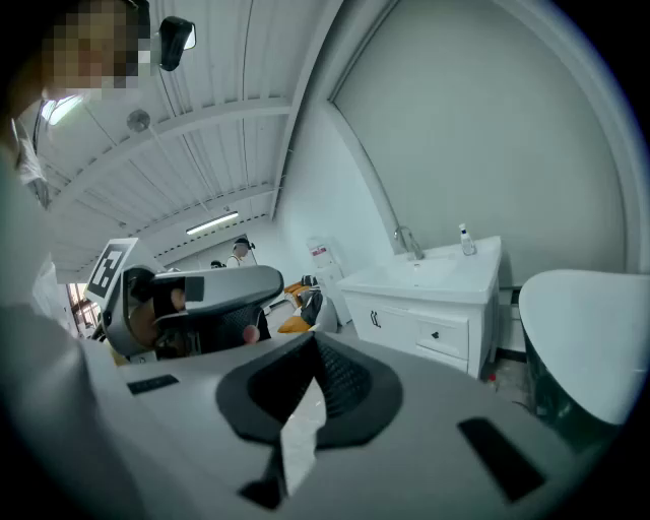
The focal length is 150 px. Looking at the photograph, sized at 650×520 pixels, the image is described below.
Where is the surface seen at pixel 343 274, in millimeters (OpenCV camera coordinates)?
(310, 219, 2185)

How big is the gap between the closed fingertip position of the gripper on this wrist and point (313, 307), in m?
1.949

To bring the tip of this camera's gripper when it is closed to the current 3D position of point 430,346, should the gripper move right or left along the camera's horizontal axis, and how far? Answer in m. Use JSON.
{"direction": "right", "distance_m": 0.541}

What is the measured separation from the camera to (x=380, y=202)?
1246 millimetres

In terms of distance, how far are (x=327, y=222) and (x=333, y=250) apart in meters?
0.404

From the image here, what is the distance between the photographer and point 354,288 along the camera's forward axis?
3.371 feet

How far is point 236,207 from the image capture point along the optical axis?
357.8 centimetres

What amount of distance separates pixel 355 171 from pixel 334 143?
413 mm

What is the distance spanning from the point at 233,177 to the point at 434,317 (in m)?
3.352

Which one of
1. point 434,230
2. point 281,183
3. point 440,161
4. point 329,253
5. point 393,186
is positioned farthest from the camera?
point 281,183

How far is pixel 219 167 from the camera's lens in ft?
6.558

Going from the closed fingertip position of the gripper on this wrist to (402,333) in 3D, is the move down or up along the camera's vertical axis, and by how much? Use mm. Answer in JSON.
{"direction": "down", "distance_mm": 371}

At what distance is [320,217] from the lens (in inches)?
86.18

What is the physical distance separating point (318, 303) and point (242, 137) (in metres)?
2.547

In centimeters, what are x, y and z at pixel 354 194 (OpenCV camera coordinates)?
(31.5, -62.8, 139.7)

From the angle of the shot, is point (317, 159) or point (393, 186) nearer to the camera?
point (393, 186)

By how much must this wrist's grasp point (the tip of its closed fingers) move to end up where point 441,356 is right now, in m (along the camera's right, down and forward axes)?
(0.577, 0.414, 0.445)

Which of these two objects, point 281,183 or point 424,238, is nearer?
point 424,238

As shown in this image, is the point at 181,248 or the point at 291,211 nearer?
the point at 291,211

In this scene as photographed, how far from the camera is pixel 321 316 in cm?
182.8

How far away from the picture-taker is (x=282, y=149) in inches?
81.26

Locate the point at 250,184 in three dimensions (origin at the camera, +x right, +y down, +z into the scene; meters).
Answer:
(-1.535, -1.610, 2.919)

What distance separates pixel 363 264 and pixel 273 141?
7.626ft

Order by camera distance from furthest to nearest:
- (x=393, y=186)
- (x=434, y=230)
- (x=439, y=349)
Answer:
(x=393, y=186), (x=434, y=230), (x=439, y=349)

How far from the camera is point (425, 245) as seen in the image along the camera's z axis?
3.615 feet

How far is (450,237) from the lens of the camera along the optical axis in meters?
0.894

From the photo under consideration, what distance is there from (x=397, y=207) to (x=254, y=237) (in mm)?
4458
